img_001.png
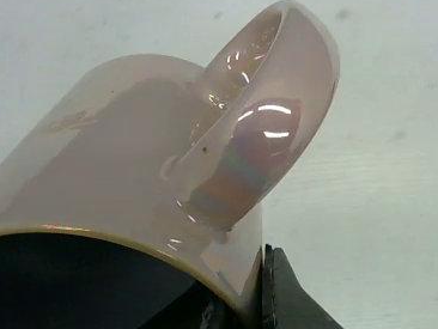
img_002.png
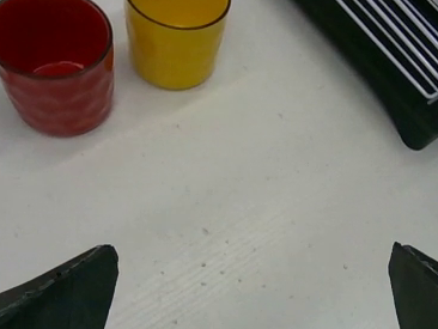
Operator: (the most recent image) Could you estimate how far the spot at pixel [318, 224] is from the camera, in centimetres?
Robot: 41.1
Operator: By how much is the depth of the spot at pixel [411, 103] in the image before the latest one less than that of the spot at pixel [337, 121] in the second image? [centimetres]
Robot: 10.5
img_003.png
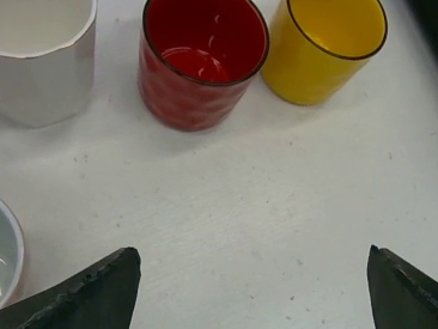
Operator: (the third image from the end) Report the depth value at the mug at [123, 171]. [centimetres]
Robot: 11.6
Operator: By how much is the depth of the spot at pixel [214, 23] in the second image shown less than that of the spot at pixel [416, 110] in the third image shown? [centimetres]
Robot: 6.4
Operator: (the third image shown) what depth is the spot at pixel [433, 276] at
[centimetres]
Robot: 39.7
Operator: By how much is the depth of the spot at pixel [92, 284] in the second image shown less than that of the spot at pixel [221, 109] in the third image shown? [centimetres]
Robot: 22.8
